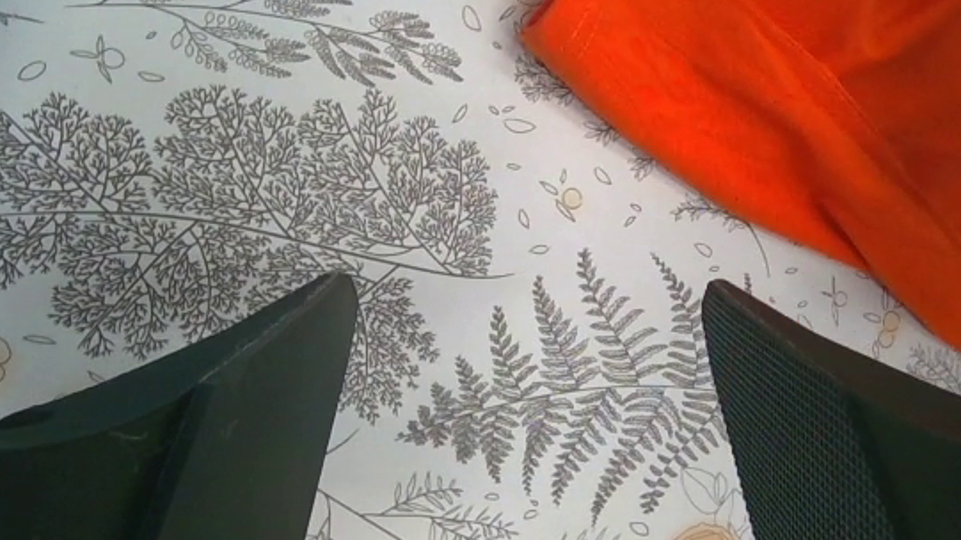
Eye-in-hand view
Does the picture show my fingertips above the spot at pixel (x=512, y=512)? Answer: yes
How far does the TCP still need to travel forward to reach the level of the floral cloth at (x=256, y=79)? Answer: 8.1 cm
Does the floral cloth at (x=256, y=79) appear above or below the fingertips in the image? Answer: above
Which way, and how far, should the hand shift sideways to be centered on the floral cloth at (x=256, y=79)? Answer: 8.1 cm left
